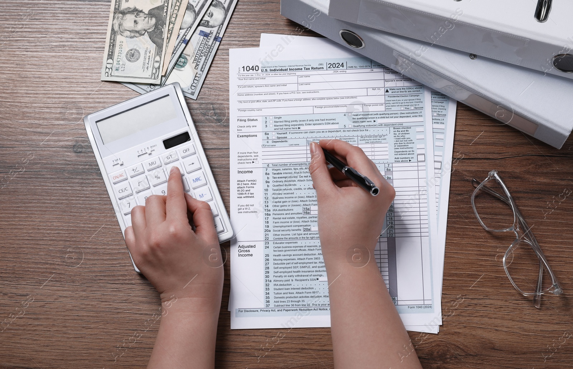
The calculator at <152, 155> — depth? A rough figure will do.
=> Close to 45 centimeters.
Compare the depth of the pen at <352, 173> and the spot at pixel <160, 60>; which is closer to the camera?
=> Should be the pen at <352, 173>.
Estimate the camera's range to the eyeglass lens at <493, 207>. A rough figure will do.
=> Maybe 45 centimeters.
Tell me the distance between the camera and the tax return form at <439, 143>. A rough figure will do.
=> About 45 centimeters.
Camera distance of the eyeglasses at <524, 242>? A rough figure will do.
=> Roughly 44 centimeters from the viewpoint.
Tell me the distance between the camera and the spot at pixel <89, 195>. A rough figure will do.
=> 46 centimeters.
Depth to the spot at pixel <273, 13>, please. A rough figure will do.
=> Close to 47 centimeters.
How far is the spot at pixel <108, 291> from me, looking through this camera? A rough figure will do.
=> The spot at pixel <108, 291> sits about 45 centimeters away.
